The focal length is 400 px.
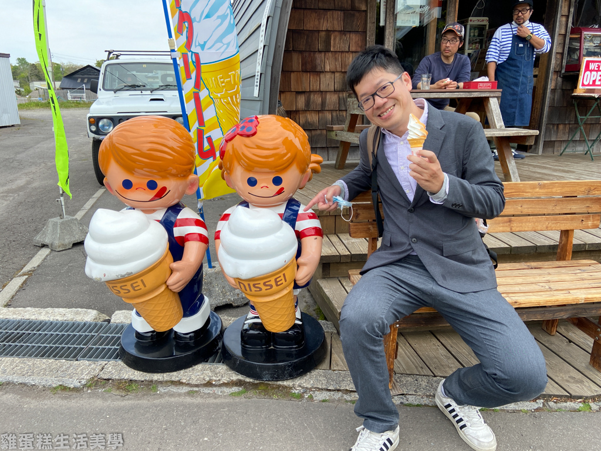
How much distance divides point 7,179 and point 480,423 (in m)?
8.76

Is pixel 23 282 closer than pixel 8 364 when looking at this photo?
No

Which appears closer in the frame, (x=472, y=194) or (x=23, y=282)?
(x=472, y=194)

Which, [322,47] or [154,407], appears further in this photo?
[322,47]

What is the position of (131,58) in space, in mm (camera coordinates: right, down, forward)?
(-3102, -3059, 7238)

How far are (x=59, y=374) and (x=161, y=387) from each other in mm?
603

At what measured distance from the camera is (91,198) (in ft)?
19.6

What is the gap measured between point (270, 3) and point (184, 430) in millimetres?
4140

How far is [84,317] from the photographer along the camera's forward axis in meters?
2.82

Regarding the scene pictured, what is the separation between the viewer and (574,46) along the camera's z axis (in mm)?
5723

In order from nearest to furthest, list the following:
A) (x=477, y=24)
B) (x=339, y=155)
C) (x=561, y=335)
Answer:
(x=561, y=335), (x=339, y=155), (x=477, y=24)

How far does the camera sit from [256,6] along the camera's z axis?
588 centimetres

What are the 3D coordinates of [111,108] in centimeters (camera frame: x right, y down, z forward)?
(-292, -181, 612)

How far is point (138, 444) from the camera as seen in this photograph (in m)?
1.82

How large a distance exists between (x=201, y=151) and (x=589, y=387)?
8.87ft

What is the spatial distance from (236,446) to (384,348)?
810mm

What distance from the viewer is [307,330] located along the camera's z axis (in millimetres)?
2373

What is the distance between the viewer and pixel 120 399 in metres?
2.09

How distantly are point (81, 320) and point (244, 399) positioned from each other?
1465 mm

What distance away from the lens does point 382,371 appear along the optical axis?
1.67 meters

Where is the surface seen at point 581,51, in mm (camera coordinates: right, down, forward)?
(3960, -2454, 5570)

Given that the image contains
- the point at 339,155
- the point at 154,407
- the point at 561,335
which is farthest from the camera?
the point at 339,155

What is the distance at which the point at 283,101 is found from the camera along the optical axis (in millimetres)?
5488
